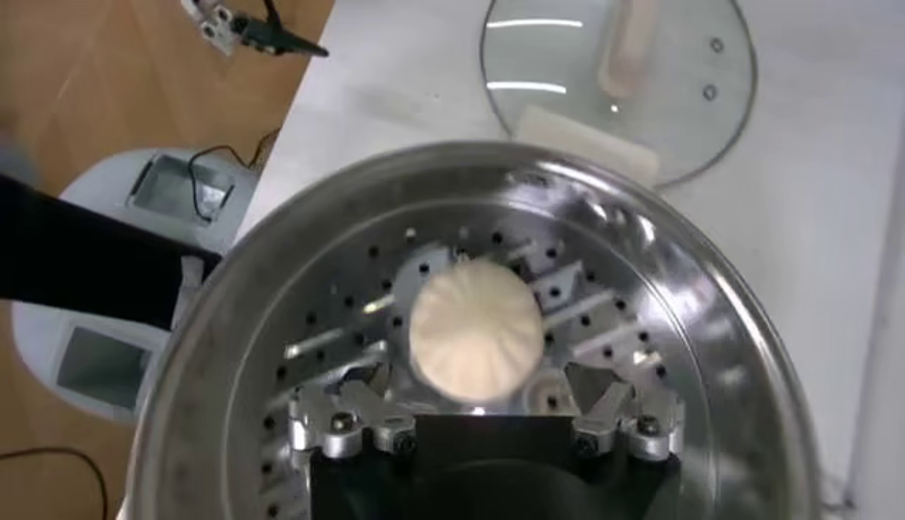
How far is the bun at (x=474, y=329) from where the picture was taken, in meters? The camera is 0.238 m from the bun at (x=474, y=329).
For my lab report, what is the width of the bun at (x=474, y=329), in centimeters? Roughly 7.3 cm.
